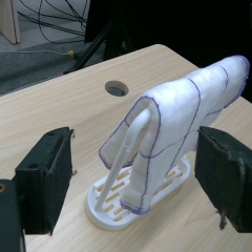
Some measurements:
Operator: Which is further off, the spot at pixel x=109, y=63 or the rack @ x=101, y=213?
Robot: My answer is the spot at pixel x=109, y=63.
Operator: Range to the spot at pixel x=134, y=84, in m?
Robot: Approximately 0.484 metres.
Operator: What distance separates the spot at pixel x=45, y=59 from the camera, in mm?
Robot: It's roughly 1468 millimetres from the lens.
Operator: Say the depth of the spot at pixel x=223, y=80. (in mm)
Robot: The spot at pixel x=223, y=80 sits about 195 millimetres away.
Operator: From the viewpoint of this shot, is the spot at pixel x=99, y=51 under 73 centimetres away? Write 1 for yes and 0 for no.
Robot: 0
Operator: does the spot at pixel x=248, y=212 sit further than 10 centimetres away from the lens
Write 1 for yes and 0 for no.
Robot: 0
